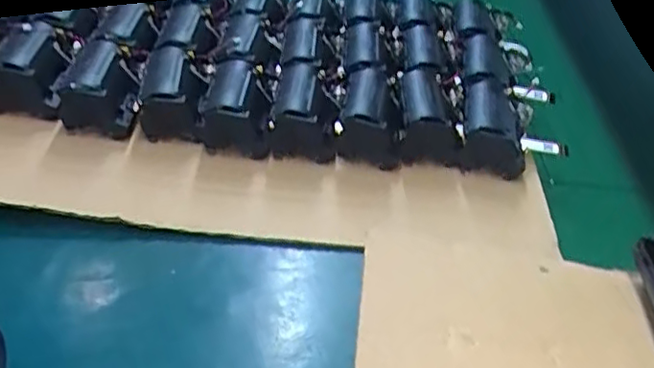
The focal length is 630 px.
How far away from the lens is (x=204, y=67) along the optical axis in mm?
454

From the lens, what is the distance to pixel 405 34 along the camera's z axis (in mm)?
521

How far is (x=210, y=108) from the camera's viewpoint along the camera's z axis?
1.363 feet

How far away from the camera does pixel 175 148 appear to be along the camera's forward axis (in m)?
0.444

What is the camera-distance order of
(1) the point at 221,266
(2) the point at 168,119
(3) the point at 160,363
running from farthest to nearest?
(2) the point at 168,119 > (1) the point at 221,266 > (3) the point at 160,363

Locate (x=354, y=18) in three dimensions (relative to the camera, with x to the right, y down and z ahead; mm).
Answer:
(22, -132, 506)

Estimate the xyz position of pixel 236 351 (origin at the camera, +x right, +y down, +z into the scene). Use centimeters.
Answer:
(-4.9, 9.0, 34.0)

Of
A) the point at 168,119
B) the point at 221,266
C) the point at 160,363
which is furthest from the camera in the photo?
the point at 168,119

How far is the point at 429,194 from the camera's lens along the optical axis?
43.2cm

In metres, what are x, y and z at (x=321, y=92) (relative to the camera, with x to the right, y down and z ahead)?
(-0.004, -0.064, 0.442)

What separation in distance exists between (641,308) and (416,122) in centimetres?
18.1

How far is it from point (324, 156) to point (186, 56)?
0.119 m

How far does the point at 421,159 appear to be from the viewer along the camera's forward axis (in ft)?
1.470

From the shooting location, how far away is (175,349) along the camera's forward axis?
34.1cm

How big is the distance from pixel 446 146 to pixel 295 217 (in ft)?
0.379

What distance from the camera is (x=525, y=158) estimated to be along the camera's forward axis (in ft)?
1.487

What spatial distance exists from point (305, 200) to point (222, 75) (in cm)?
10.4

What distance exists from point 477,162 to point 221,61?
19.5 centimetres

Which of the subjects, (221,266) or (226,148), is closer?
(221,266)

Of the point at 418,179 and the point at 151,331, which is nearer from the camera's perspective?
the point at 151,331

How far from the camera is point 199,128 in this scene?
1.420 ft

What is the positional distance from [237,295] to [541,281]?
17.0 centimetres
